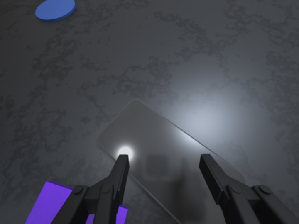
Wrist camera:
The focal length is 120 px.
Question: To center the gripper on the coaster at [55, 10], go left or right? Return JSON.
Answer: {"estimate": "left"}

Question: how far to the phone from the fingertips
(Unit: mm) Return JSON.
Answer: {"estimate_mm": 36}

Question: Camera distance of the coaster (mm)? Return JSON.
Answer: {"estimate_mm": 258}

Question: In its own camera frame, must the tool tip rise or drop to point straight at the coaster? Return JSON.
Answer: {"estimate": "up"}

